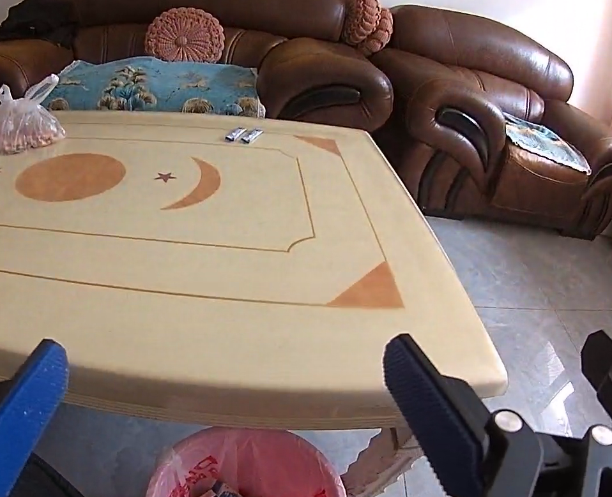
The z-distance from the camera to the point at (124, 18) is 1.55 meters.
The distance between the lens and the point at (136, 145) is 0.74 meters.
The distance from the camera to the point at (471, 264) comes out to 1.45 meters.
